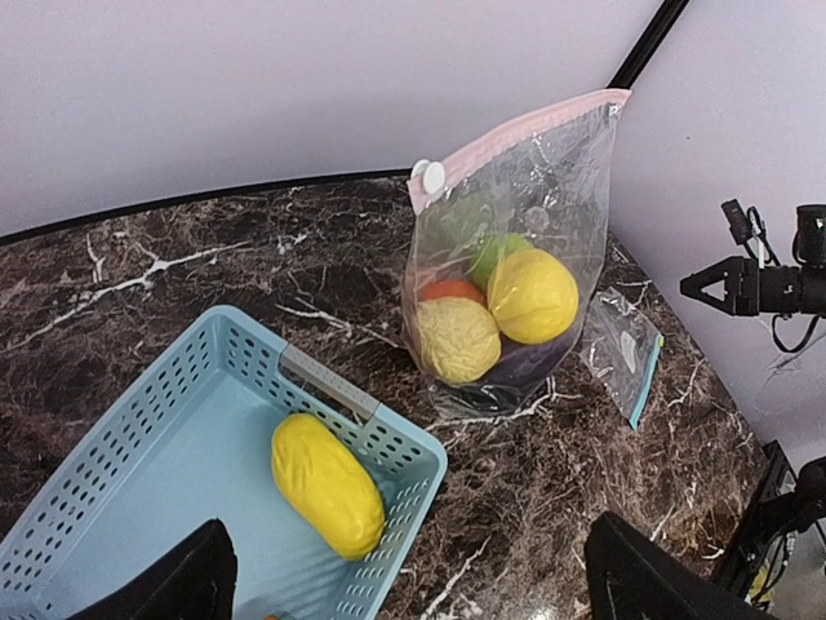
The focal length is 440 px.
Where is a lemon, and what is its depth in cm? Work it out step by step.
Position in the image: (532, 289)
Edge pixels: (499, 264), (565, 330)
Size in pixels = sqrt((565 - 499)**2 + (330 - 264)**2) = 93 px
Physical size ~ 7.7 cm
Distance from the camera = focal length * physical size / size in pixels = 440 * 7.7 / 93 = 36.4 cm
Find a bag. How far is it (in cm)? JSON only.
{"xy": [506, 258], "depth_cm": 34.4}
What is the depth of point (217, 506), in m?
0.302
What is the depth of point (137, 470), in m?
0.291
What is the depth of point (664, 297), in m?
0.780
